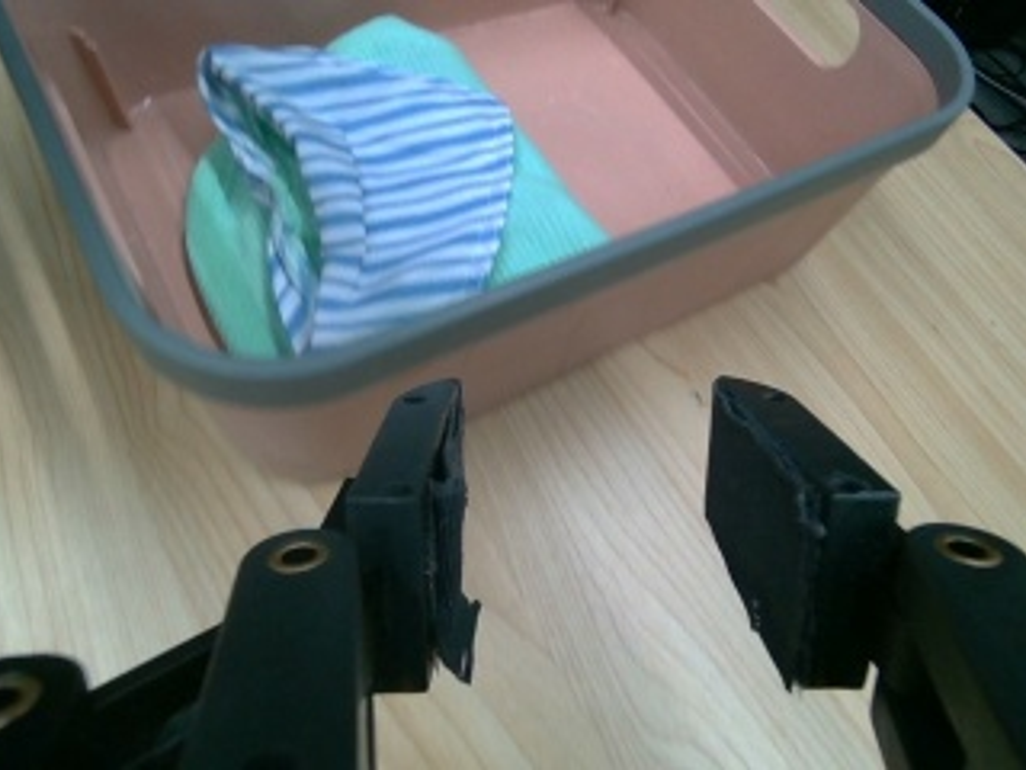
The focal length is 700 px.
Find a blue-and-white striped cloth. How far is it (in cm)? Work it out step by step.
Location: (399, 139)
Endpoints: (261, 202), (509, 114)
Size in the image = √((509 − 261)² + (202 − 114)²) = 263 px
Physical size ≈ 9.6 cm
Depth = focal length × physical size ÷ size in the image = 700 × 9.6 ÷ 263 = 25.6 cm
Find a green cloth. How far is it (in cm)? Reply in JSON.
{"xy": [556, 232], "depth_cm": 24.6}
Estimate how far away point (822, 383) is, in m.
0.274
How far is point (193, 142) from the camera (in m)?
0.269
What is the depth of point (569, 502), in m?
0.233
